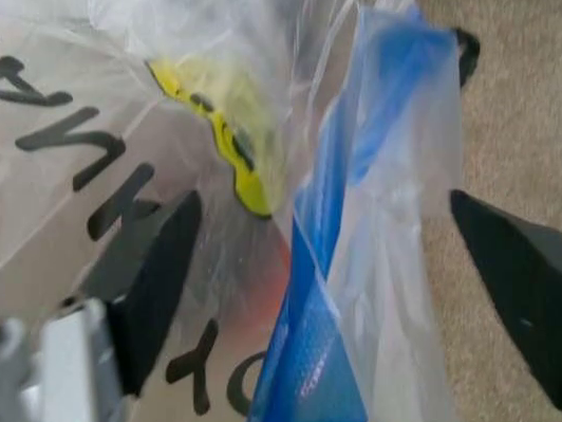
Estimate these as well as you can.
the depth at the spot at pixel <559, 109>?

It's roughly 39.1cm from the lens.

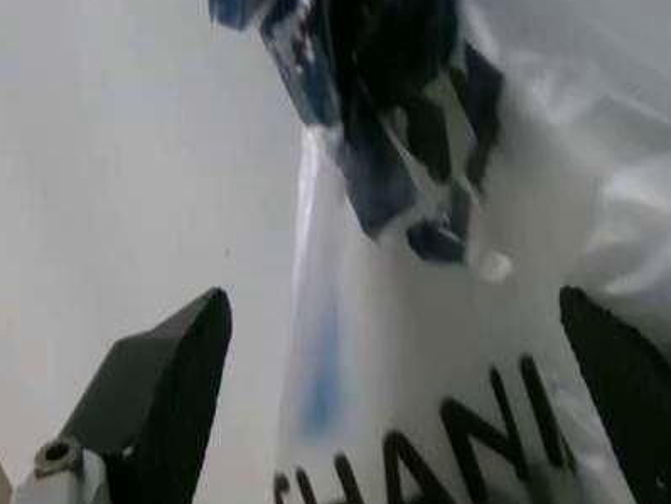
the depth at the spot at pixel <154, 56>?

It's roughly 24.3cm from the lens.

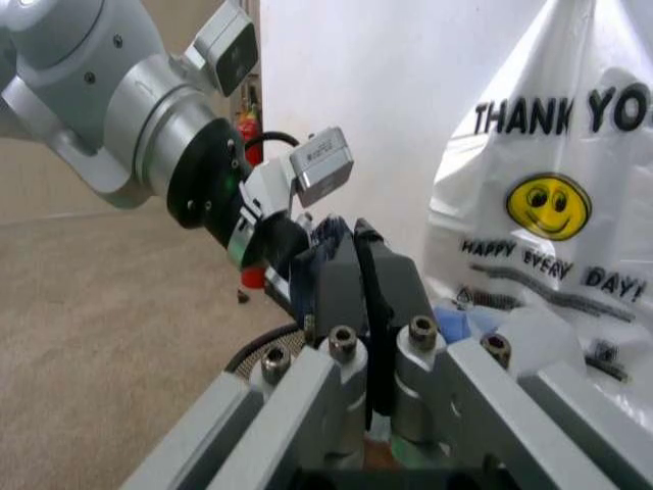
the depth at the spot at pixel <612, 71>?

It's roughly 34.2cm from the lens.

